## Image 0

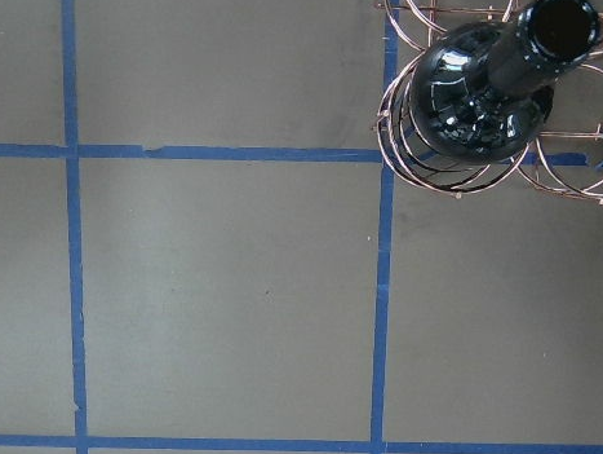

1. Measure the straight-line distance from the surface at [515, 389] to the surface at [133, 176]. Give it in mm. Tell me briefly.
Around 350 mm, point to point.
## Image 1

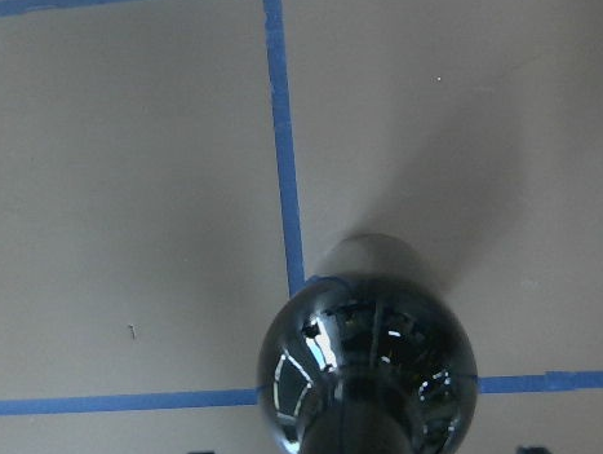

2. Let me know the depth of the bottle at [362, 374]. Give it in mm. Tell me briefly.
Depth: 166 mm.
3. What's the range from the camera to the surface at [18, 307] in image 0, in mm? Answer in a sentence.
I'd say 485 mm.
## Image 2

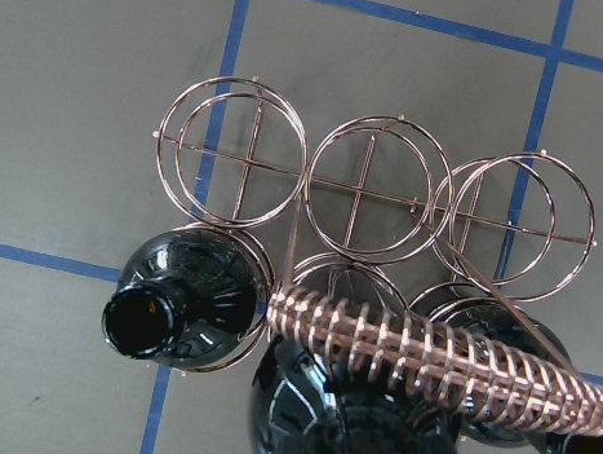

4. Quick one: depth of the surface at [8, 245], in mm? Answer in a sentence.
I'd estimate 463 mm.
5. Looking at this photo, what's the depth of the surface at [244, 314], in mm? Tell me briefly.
Roughly 297 mm from the viewpoint.
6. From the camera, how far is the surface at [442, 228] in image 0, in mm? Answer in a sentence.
I'd say 465 mm.
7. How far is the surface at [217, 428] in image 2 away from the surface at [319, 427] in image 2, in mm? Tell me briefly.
Roughly 341 mm.
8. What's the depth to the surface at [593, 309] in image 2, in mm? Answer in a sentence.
It's about 460 mm away.
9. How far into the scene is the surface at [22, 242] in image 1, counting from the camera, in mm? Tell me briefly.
367 mm.
